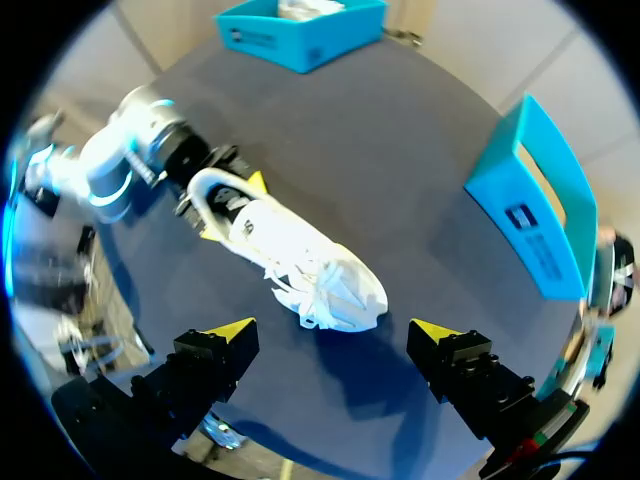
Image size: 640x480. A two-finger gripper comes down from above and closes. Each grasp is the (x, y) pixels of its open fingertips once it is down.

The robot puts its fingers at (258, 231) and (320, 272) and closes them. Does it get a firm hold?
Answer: No

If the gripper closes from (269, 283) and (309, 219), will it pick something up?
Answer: Yes

